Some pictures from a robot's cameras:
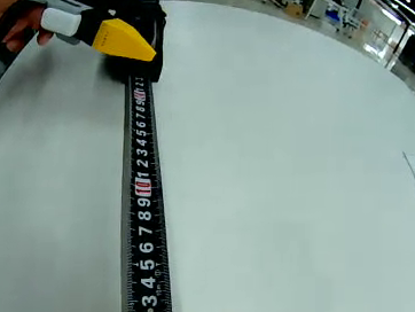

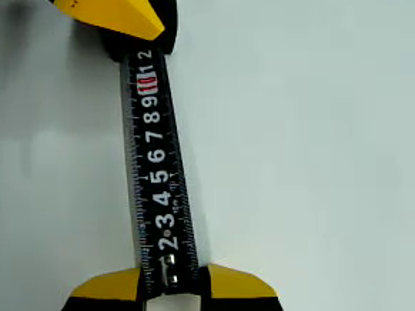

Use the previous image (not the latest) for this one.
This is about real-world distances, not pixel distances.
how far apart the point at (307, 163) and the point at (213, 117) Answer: 89 mm
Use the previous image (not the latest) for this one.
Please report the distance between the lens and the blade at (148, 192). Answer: 136 mm
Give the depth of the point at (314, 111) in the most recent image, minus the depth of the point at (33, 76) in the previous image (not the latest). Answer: -59 mm
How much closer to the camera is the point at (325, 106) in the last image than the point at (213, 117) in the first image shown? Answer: 48 mm
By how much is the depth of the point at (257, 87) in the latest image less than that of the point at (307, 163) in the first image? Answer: 41 mm
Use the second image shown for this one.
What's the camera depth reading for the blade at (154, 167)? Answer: 124 mm
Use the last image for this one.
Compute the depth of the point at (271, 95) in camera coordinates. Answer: 159 mm
